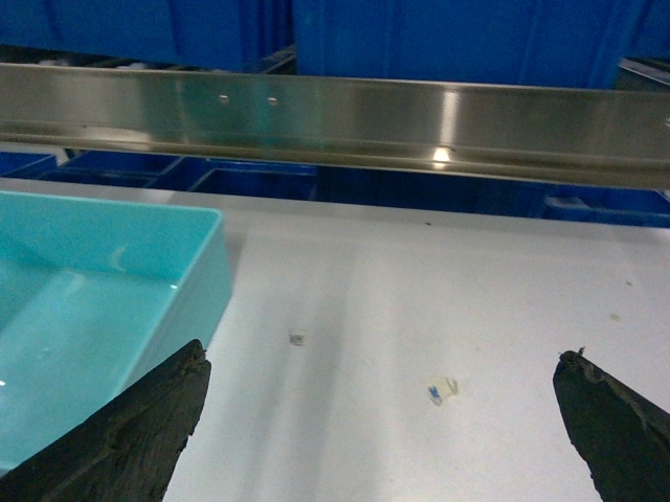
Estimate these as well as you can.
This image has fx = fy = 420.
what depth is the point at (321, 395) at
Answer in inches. 14.4 in
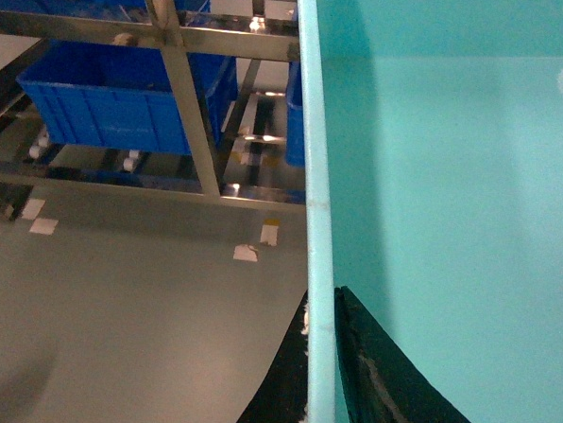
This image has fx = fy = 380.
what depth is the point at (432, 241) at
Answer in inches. 6.3 in
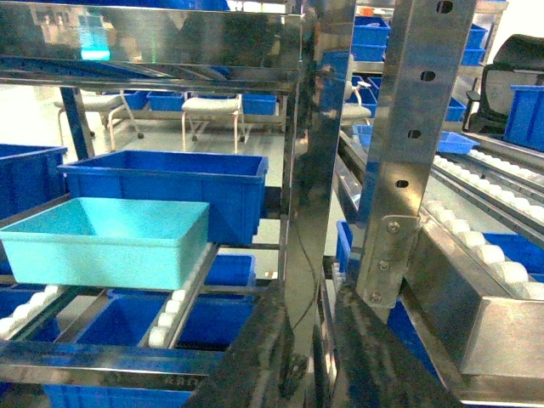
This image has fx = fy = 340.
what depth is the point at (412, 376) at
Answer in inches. 2.6 in
